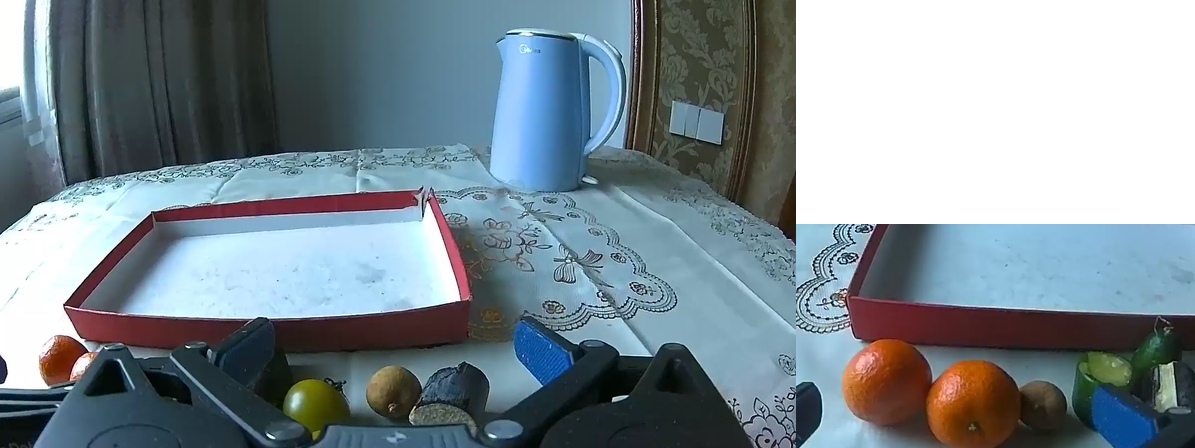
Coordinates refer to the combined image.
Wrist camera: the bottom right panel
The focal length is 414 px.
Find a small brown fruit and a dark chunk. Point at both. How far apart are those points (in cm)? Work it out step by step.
Small brown fruit: pixel (1043, 405), depth: about 18.7 cm
Dark chunk: pixel (1172, 383), depth: about 18.0 cm
Gap in the image plane: about 6.7 cm
Depth gap = 18.7 - 18.0 = 0.7 cm
Total distance = sqrt(gap in the image plane^2 + depth gap^2) = sqrt(6.7^2 + 0.7^2) = 6.7 cm
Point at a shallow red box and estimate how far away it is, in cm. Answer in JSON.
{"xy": [1068, 325], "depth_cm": 22.6}
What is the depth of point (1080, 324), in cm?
22.5
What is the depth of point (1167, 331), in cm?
20.3
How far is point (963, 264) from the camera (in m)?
0.316
